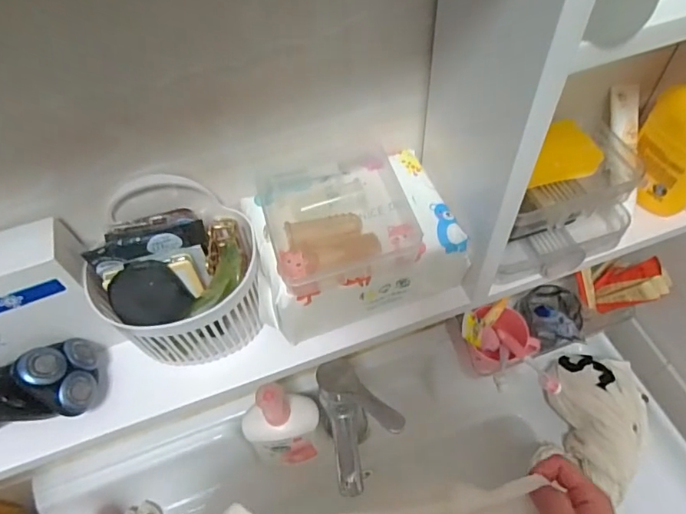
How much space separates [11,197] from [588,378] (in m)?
0.651

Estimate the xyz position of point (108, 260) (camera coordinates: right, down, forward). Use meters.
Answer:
(-0.166, 0.002, 0.348)

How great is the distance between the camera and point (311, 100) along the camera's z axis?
0.366 metres

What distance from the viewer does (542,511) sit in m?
0.418

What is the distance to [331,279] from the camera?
1.118ft

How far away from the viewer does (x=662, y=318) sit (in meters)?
0.653

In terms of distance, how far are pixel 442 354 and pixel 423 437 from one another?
12.5 centimetres

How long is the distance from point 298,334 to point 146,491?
0.433 metres

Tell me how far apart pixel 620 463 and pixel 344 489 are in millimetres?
338

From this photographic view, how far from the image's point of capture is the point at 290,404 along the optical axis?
0.604m

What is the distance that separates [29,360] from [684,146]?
518 millimetres

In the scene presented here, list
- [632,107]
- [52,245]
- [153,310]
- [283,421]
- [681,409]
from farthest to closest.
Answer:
[681,409]
[283,421]
[632,107]
[153,310]
[52,245]

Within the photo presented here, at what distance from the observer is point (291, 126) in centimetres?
37.4

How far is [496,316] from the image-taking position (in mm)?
645

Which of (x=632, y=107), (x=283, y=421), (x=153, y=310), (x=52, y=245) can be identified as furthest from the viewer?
(x=283, y=421)

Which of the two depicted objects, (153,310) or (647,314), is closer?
(153,310)

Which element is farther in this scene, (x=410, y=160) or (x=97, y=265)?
(x=410, y=160)

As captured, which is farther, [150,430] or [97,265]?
[150,430]

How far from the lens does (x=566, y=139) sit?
1.264 feet

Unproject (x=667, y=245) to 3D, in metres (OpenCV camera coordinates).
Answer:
(0.394, -0.014, 0.599)

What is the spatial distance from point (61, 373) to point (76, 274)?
75 millimetres

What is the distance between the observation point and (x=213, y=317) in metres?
0.339

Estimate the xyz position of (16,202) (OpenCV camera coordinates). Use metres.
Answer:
(-0.217, -0.036, 0.328)
